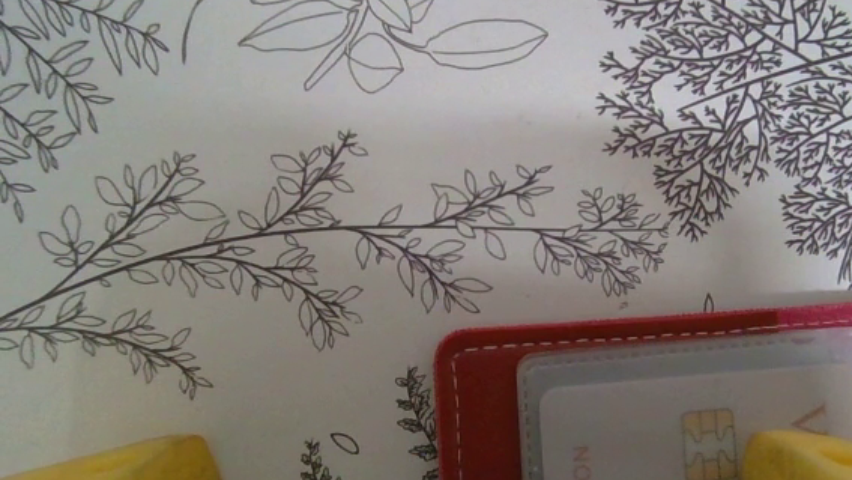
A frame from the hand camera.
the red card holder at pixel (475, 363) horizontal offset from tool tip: 0.4 centimeters left
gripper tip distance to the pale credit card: 2.3 centimeters
